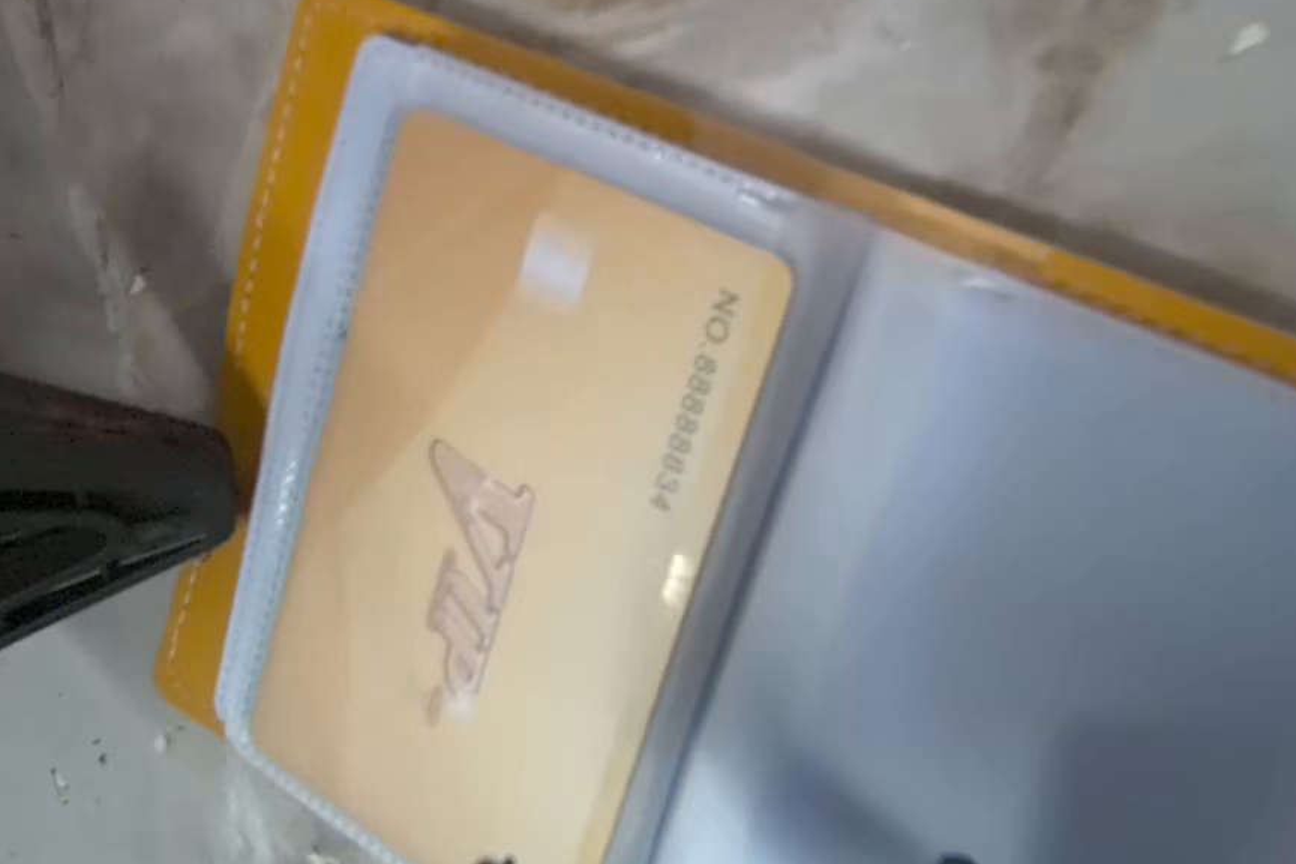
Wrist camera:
From this vantage point, how far off is the gold credit card, in centimetres? Round it. Digits only. Answer: 12
Longest visible extent of the gold credit card, in centimetres? Round it. Digits only. Answer: 8
